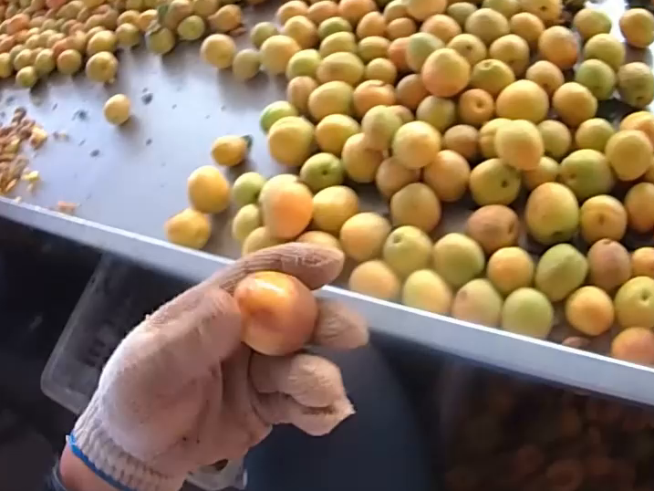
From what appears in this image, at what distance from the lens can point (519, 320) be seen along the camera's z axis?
16.26 inches

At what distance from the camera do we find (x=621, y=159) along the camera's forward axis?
1.429 feet

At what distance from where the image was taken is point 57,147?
78.0cm

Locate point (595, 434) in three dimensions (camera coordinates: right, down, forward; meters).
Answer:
(0.326, 0.222, 0.586)

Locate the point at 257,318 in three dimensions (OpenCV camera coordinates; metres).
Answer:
(-0.030, 0.031, 0.235)

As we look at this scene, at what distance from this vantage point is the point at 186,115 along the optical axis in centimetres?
70.8

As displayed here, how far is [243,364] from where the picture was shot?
27.3cm

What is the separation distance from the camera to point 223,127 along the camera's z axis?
2.238 feet

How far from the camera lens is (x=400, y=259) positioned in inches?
18.80

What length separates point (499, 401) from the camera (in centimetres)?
65.6

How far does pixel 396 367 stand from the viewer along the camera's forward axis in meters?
0.441
